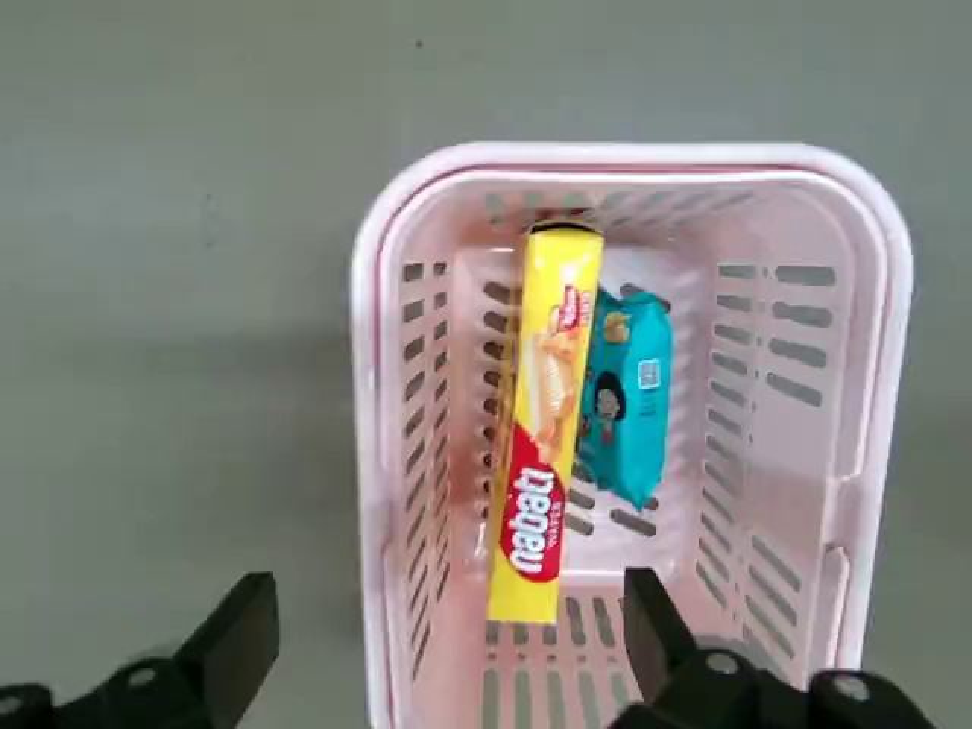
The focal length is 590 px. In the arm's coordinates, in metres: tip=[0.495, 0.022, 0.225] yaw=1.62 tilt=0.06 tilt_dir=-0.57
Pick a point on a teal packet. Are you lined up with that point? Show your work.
Teal packet: pixel (623, 432)
Going straight down, the gripper lands at: (487, 397)
Error right in the image ≈ 0.077 m
Error up in the image ≈ -0.009 m
Image right, in the arm's axes = (cos(yaw), sin(yaw)) = (cos(1.62), sin(1.62)) = (-0.049, 0.999)
Image up, in the arm's axes = (-sin(yaw), cos(yaw)) = (-0.999, -0.049)
Move = error right * image right + error up * image up = 0.077 * (-0.049, 0.999) + (-0.009) * (-0.999, -0.049) = (0.005, 0.077) m
Target = tip + move = (0.495, 0.022) + (0.005, 0.077) = (0.500, 0.099) m
Distance to move = sqrt(0.005^2 + 0.077^2) = 0.077 m
Lined up (within 0.02 m)? 0.077 >= 0.02, so no
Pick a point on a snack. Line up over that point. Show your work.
Snack: pixel (535, 459)
Going straight down, the gripper lands at: (487, 397)
Error right in the image ≈ 0.027 m
Error up in the image ≈ -0.009 m
Image right, in the arm's axes = (cos(yaw), sin(yaw)) = (cos(1.62), sin(1.62)) = (-0.049, 0.999)
Image up, in the arm's axes = (-sin(yaw), cos(yaw)) = (-0.999, -0.049)
Move = error right * image right + error up * image up = 0.027 * (-0.049, 0.999) + (-0.009) * (-0.999, -0.049) = (0.008, 0.027) m
Target = tip + move = (0.495, 0.022) + (0.008, 0.027) = (0.503, 0.049) m
Distance to move = sqrt(0.008^2 + 0.027^2) = 0.028 m
Lined up before moving (within 0.02 m)? 0.028 >= 0.02, so no
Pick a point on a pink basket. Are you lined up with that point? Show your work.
Pink basket: pixel (775, 246)
Going straight down, the gripper lands at: (487, 397)
Error right in the image ≈ 0.136 m
Error up in the image ≈ 0.088 m
Image right, in the arm's axes = (cos(yaw), sin(yaw)) = (cos(1.62), sin(1.62)) = (-0.049, 0.999)
Image up, in the arm's axes = (-sin(yaw), cos(yaw)) = (-0.999, -0.049)
Move = error right * image right + error up * image up = 0.136 * (-0.049, 0.999) + 0.088 * (-0.999, -0.049) = (-0.095, 0.132) m
Target = tip + move = (0.495, 0.022) + (-0.095, 0.132) = (0.400, 0.154) m
Distance to move = sqrt((-0.095)^2 + 0.132^2) = 0.163 m
Lined up (within 0.02 m)? 0.163 >= 0.02, so no
